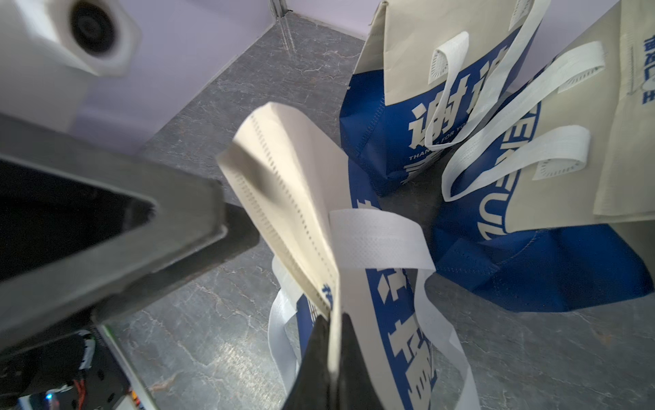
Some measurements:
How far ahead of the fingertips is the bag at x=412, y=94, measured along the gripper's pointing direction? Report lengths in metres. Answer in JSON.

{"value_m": 0.161}

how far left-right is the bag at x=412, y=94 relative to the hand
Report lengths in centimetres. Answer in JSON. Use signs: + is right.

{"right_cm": 7.3}

